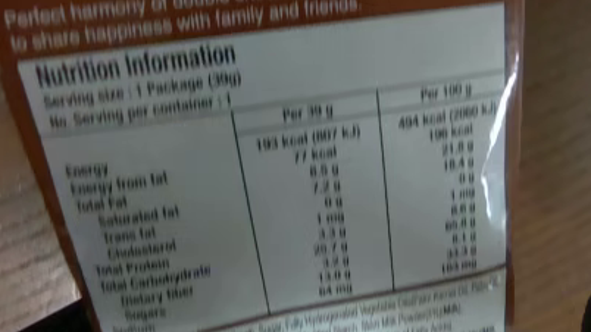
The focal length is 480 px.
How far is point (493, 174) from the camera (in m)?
0.078
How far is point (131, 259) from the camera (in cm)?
7.1
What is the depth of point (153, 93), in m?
0.065
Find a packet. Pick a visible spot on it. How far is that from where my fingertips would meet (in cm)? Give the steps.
Where the fingertips would meet: at (344, 328), depth ~ 9.5 cm
Packet: at (256, 40), depth ~ 6.5 cm
Forward = object depth - fingertip depth = 6.5 - 9.5 = -3.0 cm
Right of the fingertips ~ -1.2 cm
Down from the fingertips ~ -5.0 cm
Straight-line distance = sqrt(forward**2 + right**2 + down**2) = sqrt((-3.0)**2 + (-1.2)**2 + (-5.0)**2) = 6.0 cm
